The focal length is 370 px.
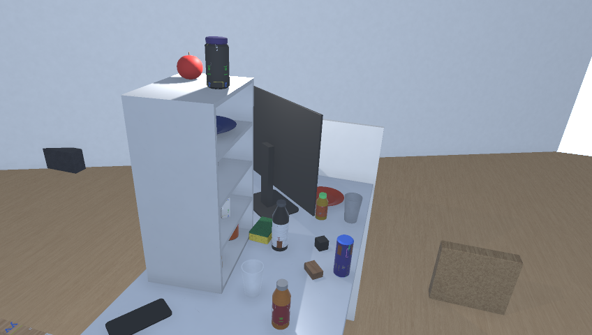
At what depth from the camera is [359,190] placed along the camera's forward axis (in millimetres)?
1752

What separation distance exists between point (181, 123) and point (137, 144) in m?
0.142

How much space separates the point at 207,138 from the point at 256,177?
931 mm

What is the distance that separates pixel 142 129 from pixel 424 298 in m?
2.127

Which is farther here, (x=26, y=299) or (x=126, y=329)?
(x=26, y=299)

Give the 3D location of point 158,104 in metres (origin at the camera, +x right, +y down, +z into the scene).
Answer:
(-0.330, -0.151, 0.883)

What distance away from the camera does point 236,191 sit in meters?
1.331

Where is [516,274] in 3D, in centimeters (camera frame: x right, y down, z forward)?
(129.1, 62.8, 216.5)

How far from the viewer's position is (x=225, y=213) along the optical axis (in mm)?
1184

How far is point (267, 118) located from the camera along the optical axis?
1448 mm

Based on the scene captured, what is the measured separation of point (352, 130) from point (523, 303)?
1729mm

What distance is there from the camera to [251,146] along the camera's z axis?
124.9 centimetres

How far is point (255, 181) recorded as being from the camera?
178.5 cm

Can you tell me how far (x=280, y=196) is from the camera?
5.370 ft

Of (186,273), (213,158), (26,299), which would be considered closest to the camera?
(213,158)

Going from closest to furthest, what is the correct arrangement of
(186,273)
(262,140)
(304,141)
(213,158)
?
(213,158) → (186,273) → (304,141) → (262,140)

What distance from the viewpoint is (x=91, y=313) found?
2.142m

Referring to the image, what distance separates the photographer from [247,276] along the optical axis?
104.4cm

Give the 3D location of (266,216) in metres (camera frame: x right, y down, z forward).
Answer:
(-0.119, 0.197, 1.478)

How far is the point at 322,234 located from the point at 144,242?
2.083ft

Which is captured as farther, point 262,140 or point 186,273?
point 262,140

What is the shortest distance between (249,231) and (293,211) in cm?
25.2

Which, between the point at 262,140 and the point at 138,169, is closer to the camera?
the point at 138,169
